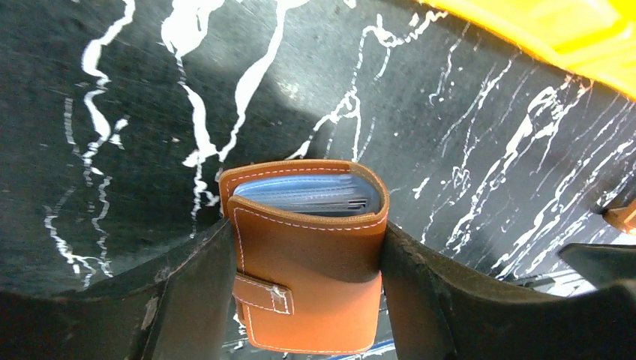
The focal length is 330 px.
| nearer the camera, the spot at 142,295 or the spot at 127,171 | the spot at 142,295 |
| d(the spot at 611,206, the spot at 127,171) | 570 mm |
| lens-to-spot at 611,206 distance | 434 mm |
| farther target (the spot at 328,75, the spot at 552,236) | the spot at 552,236 |
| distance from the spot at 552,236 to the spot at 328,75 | 408 mm |
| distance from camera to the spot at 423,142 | 181 mm |
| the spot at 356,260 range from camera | 130 mm |
